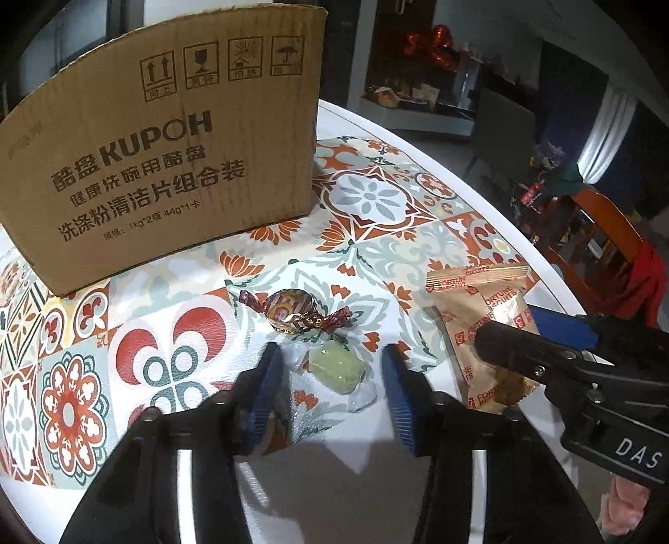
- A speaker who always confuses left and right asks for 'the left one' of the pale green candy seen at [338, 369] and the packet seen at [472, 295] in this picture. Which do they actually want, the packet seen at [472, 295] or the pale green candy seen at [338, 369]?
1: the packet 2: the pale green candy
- 1
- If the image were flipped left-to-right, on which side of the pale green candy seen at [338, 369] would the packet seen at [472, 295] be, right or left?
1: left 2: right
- 1
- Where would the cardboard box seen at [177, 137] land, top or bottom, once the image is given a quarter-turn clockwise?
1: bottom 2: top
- 2
